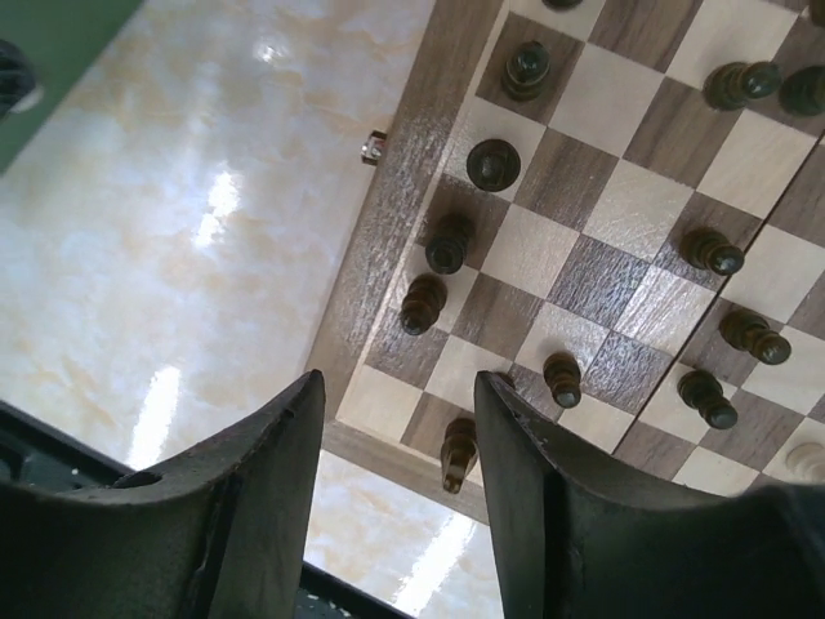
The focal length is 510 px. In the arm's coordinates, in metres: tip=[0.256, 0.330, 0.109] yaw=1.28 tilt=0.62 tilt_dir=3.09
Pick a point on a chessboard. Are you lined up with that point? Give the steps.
Chessboard: pixel (574, 270)
Going straight down, the gripper lands at: (417, 344)
Gap right in the picture ≈ 0.058 m
Gap up in the picture ≈ 0.022 m
Picture right, in the arm's axes = (cos(yaw), sin(yaw)) = (cos(1.28), sin(1.28)) = (0.287, 0.958)
Picture up, in the arm's axes = (-sin(yaw), cos(yaw)) = (-0.958, 0.287)
Move = gap right * picture right + gap up * picture up = 0.058 * (0.287, 0.958) + 0.022 * (-0.958, 0.287) = (-0.004, 0.062) m
Goal = tip + move = (0.256, 0.330) + (-0.004, 0.062) = (0.252, 0.392) m
Distance to move = sqrt((-0.004)^2 + 0.062^2) = 0.062 m
Lined up (within 0.02 m)? 0.062 >= 0.02, so no
